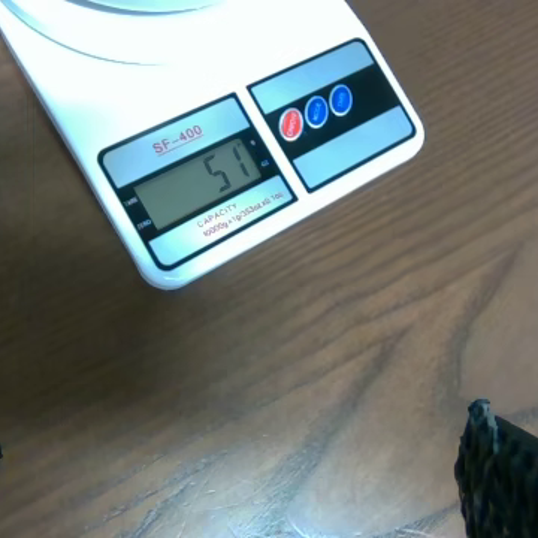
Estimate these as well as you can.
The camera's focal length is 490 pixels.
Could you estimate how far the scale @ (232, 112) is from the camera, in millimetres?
about 210 millimetres

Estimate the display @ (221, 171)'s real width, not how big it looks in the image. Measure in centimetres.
about 2.0 centimetres

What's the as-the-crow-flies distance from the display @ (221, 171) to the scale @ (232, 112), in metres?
about 0.027 metres

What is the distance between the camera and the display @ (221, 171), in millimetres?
about 204 millimetres

